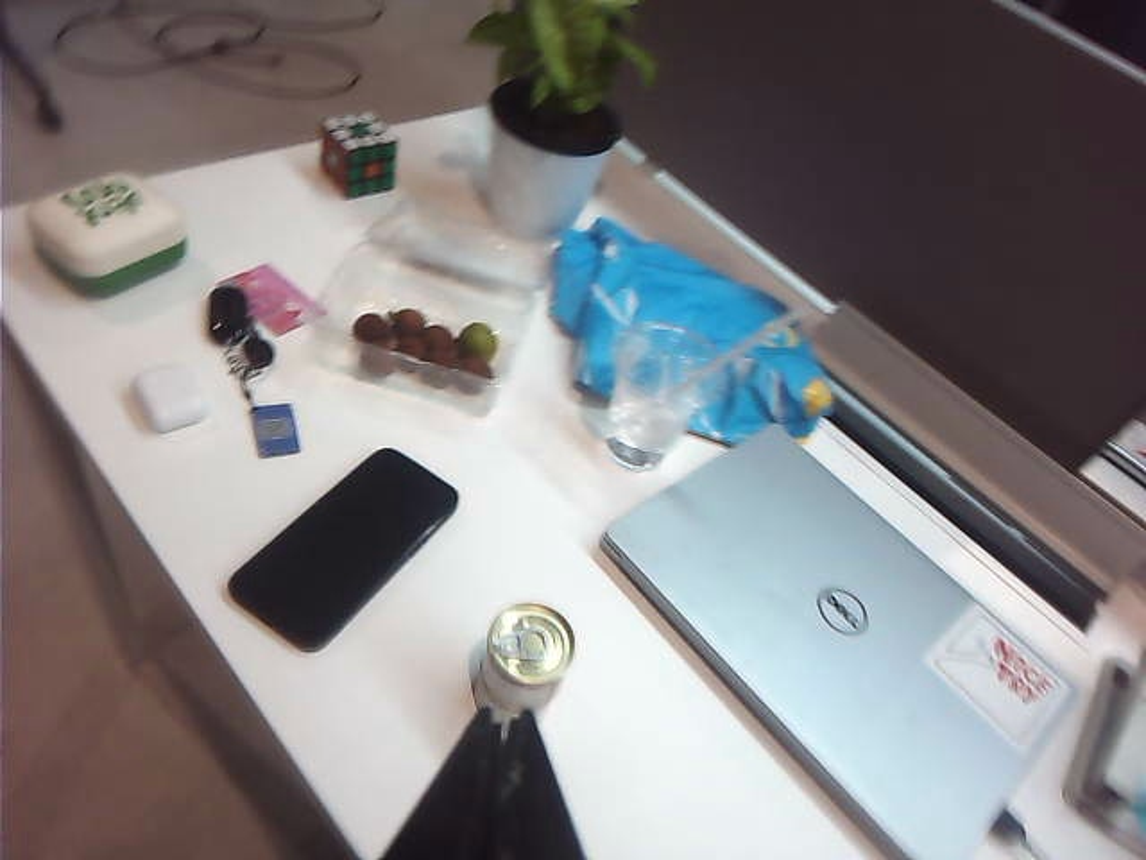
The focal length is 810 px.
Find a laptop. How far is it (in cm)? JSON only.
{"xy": [905, 697], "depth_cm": 59.1}
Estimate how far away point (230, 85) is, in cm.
233.1
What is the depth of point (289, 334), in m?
0.720
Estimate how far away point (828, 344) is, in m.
0.876
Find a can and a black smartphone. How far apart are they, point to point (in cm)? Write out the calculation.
Can: pixel (527, 654), depth: about 49.3 cm
Black smartphone: pixel (328, 563), depth: about 57.2 cm
Gap in the image plane: about 15.1 cm
Depth gap = 57.2 - 49.3 = 7.9 cm
Total distance = sqrt(gap in the image plane^2 + depth gap^2) = sqrt(15.1^2 + 7.9^2) = 17.0 cm
